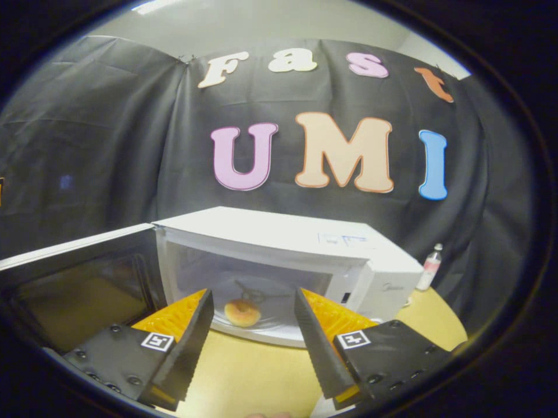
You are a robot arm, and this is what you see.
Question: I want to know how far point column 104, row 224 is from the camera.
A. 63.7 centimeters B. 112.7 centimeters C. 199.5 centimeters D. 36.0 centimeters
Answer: A

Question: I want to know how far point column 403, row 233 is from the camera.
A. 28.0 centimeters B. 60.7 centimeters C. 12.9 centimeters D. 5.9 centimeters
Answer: B

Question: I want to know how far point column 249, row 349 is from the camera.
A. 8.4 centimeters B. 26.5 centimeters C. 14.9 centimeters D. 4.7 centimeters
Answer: B

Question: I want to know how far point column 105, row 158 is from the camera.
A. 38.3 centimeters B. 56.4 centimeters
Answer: B

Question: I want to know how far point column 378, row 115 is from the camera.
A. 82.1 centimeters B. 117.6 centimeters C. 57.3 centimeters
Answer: C

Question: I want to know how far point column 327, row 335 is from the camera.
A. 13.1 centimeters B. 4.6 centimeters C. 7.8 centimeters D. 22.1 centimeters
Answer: C

